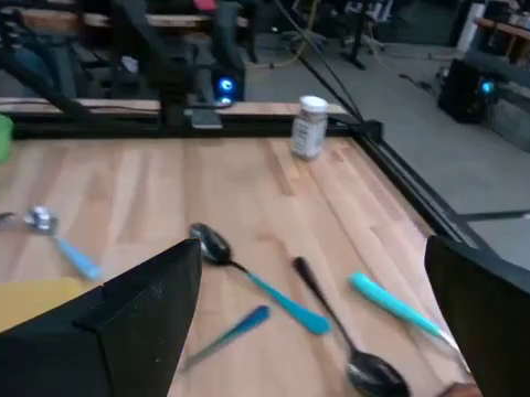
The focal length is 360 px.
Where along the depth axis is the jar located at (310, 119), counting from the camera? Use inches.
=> 24.4 inches
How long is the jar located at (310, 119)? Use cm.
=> 11.0 centimeters
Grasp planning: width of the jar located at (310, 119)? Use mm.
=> 59 millimeters
